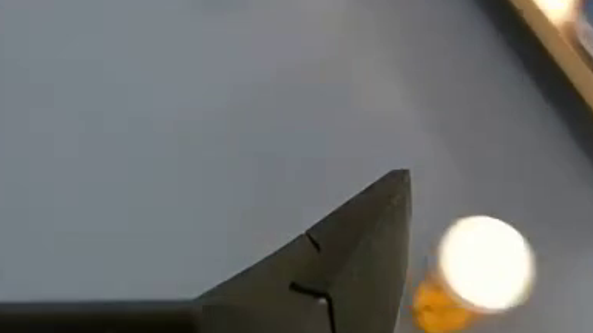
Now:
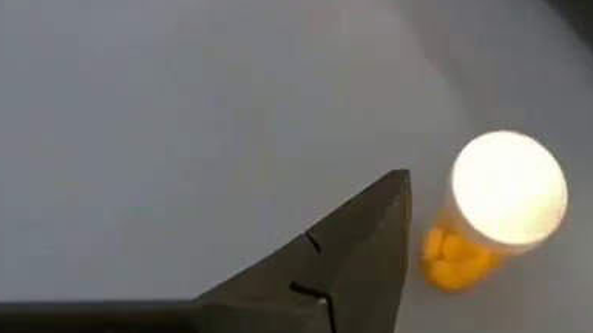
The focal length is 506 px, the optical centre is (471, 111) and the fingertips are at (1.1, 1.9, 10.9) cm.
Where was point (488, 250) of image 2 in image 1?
[469, 308]
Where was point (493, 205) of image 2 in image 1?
[473, 276]
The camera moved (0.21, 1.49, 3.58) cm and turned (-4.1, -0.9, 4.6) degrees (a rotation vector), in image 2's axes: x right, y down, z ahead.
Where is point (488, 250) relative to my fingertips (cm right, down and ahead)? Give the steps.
In image 1: (469, 308)
Lens distortion: small
With the camera's turn undone = (469, 308) rotated by (4.1, 0.9, -4.6) degrees = (491, 267)
Shift in y = 267 - 250 = 17 px
Pixels from centre = 267 - 111 = 156 px
Depth = (focal length * move down - pixels from centre * move ahead) / shift = (506 * 1.49 - 156 * 3.58) / 17 = (753.94 - 558.48) / 17 = 195.46 / 17 = 11.5 cm
Right of the camera = (x - centre x) * depth / focal length = (488 - 471) * 11.5 / 506 = 0.4 cm
Down from the camera = (y - centre y) * depth / focal length = (250 - 111) * 11.5 / 506 = 3.2 cm
Offset = (right, down, depth) - fingertips = (0.4, 3.2, 11.5) - (1.1, 1.9, 10.9) = (-0.7, 1.3, 0.6) cm
Would closing now pinch that exact spot? maybe
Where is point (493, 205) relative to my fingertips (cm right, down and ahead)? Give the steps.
In image 1: (473, 276)
Lens distortion: small
With the camera's turn undone = (473, 276) rotated by (4.1, 0.9, -4.6) degrees = (492, 236)
Shift in y = 236 - 205 = 31 px
Pixels from centre = 236 - 111 = 125 px
Depth = (focal length * move down - pixels from centre * move ahead) / shift = (506 * 1.49 - 125 * 3.58) / 31 = (753.94 - 447.5) / 31 = 306.44 / 31 = 9.9 cm
Right of the camera = (x - centre x) * depth / focal length = (493 - 471) * 9.9 / 506 = 0.4 cm
Down from the camera = (y - centre y) * depth / focal length = (205 - 111) * 9.9 / 506 = 1.8 cm
Offset = (right, down, depth) - fingertips = (0.4, 1.8, 9.9) - (1.1, 1.9, 10.9) = (-0.7, -0.1, -1.0) cm
Would closing now pinch that exact spot? yes
